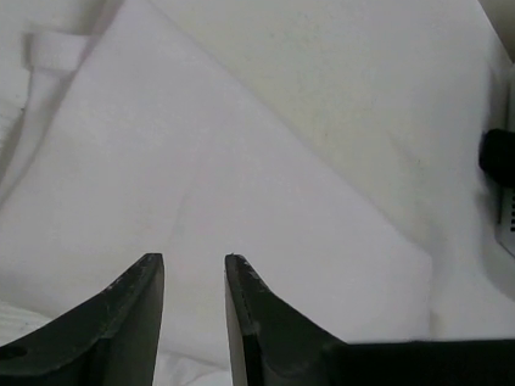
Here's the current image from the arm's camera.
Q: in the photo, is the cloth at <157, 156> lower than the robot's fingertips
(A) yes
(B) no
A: B
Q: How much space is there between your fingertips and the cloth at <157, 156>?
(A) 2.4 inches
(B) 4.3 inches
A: B
